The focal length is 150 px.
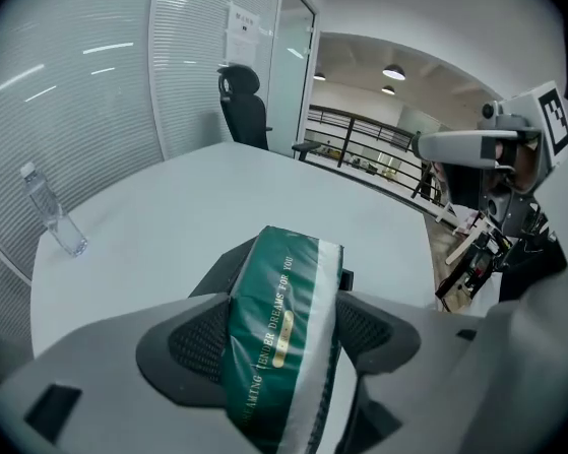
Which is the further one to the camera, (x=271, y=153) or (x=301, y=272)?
(x=271, y=153)

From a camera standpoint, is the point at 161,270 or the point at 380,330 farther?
the point at 161,270

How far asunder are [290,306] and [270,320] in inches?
0.54

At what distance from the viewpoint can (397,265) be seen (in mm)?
293

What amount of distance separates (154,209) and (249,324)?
41.0 centimetres

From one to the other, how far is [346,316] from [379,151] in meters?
3.334

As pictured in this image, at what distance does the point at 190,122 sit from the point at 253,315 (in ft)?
3.705

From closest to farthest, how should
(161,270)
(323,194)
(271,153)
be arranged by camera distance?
1. (161,270)
2. (323,194)
3. (271,153)

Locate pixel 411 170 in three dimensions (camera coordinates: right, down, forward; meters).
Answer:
(2.482, -1.087, 2.390)

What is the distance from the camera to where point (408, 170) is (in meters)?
2.427

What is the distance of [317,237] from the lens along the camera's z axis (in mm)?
327

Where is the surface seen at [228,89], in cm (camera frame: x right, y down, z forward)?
(-32.2, -79.8, 67.2)

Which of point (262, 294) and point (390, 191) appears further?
point (390, 191)

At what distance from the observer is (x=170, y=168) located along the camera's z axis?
19.02 inches

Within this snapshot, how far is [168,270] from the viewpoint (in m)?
0.226

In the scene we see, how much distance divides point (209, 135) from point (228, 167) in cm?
67.7

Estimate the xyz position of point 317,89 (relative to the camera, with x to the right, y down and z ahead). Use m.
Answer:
(0.962, -3.823, 3.344)

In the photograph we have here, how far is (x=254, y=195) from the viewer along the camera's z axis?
40.8 centimetres

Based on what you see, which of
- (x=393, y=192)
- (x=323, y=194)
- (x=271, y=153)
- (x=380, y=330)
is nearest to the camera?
(x=380, y=330)

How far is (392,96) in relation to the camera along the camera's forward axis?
7.931 ft

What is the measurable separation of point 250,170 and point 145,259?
419 millimetres

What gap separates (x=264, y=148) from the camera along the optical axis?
0.805 m

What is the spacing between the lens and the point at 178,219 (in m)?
0.311
